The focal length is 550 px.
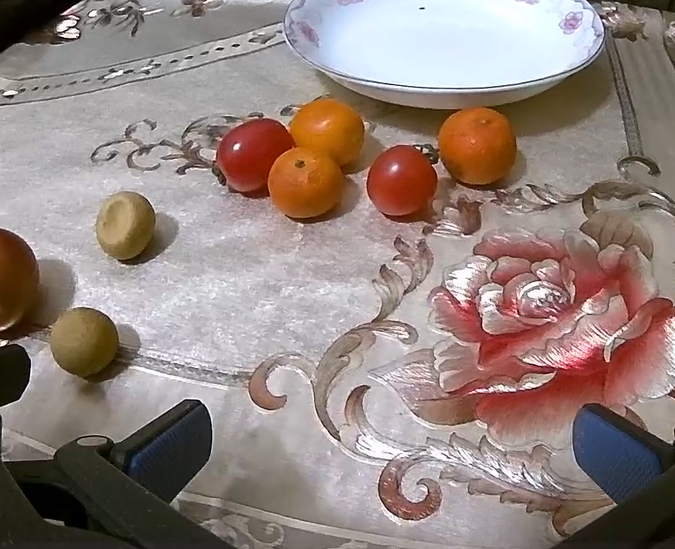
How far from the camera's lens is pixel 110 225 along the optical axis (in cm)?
21.9

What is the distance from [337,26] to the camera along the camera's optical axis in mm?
322

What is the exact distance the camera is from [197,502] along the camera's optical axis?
0.160 meters

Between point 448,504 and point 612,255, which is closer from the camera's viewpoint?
point 448,504

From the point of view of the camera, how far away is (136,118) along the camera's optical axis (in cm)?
29.8

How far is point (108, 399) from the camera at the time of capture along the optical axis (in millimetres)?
187

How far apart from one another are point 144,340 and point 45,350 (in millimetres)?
45

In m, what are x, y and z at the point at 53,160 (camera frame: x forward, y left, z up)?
(0.279, 0.160, 0.063)

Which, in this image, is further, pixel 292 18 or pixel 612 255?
pixel 292 18

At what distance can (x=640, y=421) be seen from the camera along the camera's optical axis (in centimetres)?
15.9

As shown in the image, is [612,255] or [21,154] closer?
[612,255]

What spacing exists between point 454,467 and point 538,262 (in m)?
0.091

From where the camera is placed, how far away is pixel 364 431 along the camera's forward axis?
17.2 centimetres

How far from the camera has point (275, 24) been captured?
35.7 cm

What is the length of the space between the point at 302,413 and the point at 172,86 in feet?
0.750

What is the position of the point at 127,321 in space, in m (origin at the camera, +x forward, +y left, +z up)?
(0.209, 0.083, -0.018)

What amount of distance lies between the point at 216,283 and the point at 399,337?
76 millimetres
